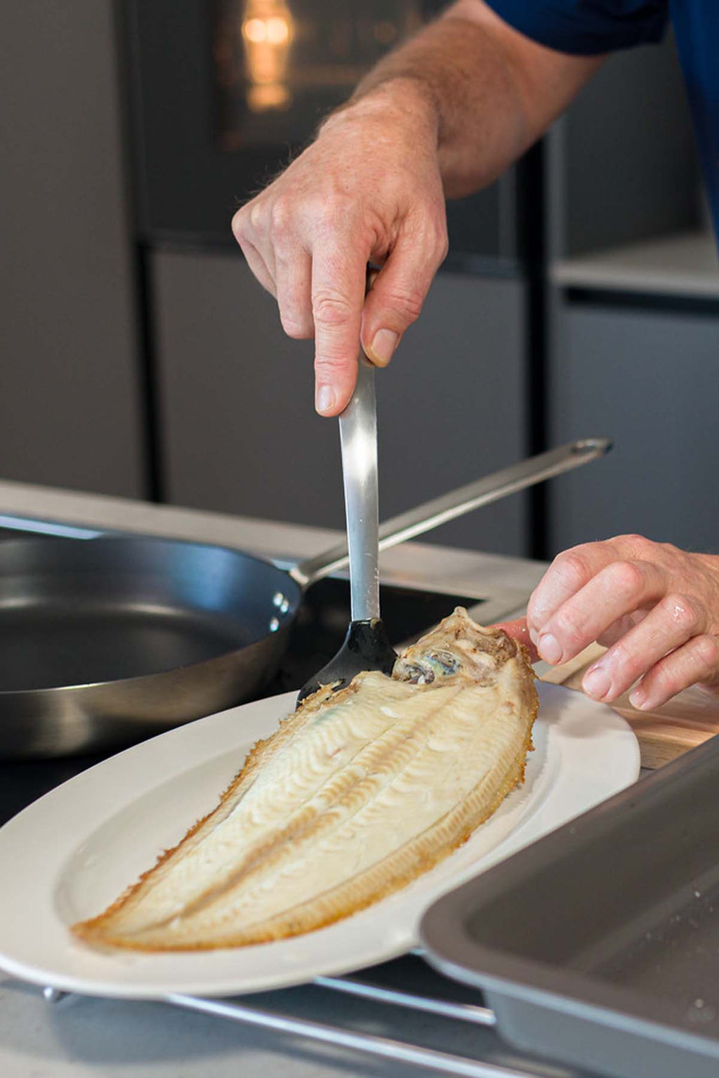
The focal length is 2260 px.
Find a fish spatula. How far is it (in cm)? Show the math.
Pixel: (359, 544)
Endpoints: (342, 687), (362, 354)
Apparent size = sqrt((362 - 342)^2 + (687 - 354)^2) = 334 px
Actual size: about 18.5 cm
Depth = focal length * actual size / apparent size = 2260 * 18.5 / 334 = 125.2 cm
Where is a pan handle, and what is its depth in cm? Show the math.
Pixel: (460, 503)
Endpoints: (292, 576), (607, 440)
Apparent size = sqrt((607 - 292)^2 + (576 - 440)^2) = 343 px
Actual size: about 22.4 cm
Depth = focal length * actual size / apparent size = 2260 * 22.4 / 343 = 147.6 cm
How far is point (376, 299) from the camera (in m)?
1.341
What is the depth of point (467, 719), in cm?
117.1
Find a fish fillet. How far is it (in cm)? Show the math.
Pixel: (344, 801)
Endpoints: (102, 943), (529, 668)
Apparent size = sqrt((529 - 102)^2 + (943 - 668)^2) = 508 px
Actual size: about 24.8 cm
Depth = focal length * actual size / apparent size = 2260 * 24.8 / 508 = 110.3 cm
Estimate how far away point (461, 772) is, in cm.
112.9
